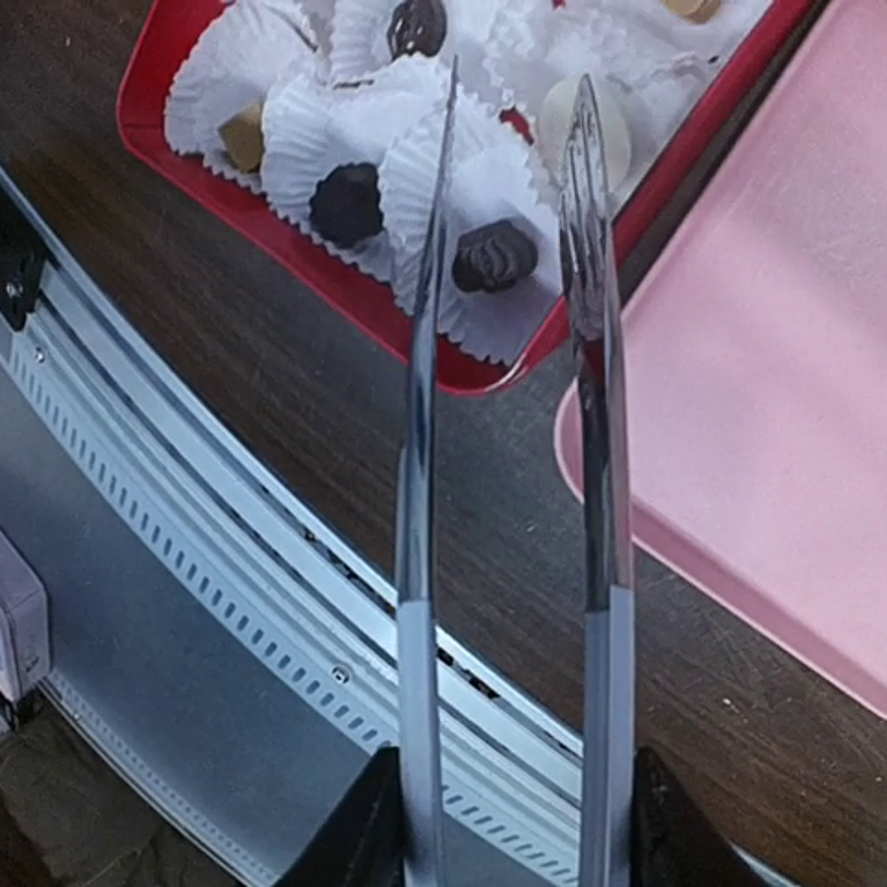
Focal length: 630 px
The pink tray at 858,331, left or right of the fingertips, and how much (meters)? Roughly 0.113 meters to the right for the pink tray at 858,331.
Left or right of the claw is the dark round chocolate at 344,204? It's left for the dark round chocolate at 344,204.
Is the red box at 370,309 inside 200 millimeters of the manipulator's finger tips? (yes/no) yes
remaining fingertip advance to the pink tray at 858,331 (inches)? I'd say 4.7 inches.
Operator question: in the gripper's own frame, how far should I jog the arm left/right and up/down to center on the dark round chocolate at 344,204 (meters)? The alignment correction needed for the dark round chocolate at 344,204 in the end effector's frame is 0.058 meters to the left and 0.081 meters up.
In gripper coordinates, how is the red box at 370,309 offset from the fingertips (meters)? The TCP reaches the red box at 370,309 after a tool-frame translation of 0.044 meters to the left, 0.048 meters up and 0.125 meters forward.
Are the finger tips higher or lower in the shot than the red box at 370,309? In the shot, the finger tips appear lower than the red box at 370,309.
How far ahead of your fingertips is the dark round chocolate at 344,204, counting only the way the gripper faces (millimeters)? 153 millimeters along the approach axis.
